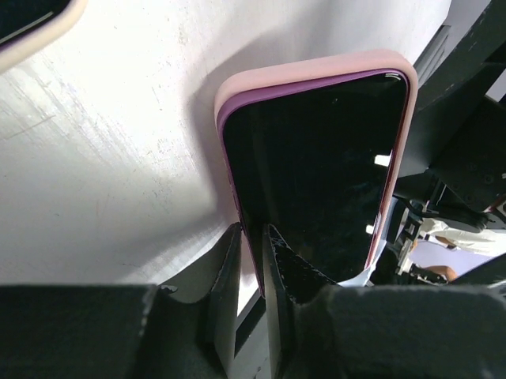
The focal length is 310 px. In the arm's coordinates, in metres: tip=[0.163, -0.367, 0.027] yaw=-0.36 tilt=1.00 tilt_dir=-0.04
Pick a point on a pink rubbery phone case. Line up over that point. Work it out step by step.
Pink rubbery phone case: at (368, 61)
Going straight down, the gripper lands at: (250, 230)
Error right in the picture ≈ 0.020 m
Error up in the picture ≈ 0.077 m
Picture right, in the arm's axes = (cos(yaw), sin(yaw)) = (cos(-0.36), sin(-0.36)) = (0.936, -0.352)
Picture up, in the arm's axes = (-sin(yaw), cos(yaw)) = (0.352, 0.936)
Move = error right × picture right + error up × picture up = 0.020 × (0.936, -0.352) + 0.077 × (0.352, 0.936) = (0.046, 0.065) m
Goal = tip + move = (0.163, -0.367) + (0.046, 0.065) = (0.209, -0.302) m
Distance to move = √(0.046² + 0.065²) = 0.080 m
Already lined up (within 0.02 m)? 0.080 ≥ 0.02, so no
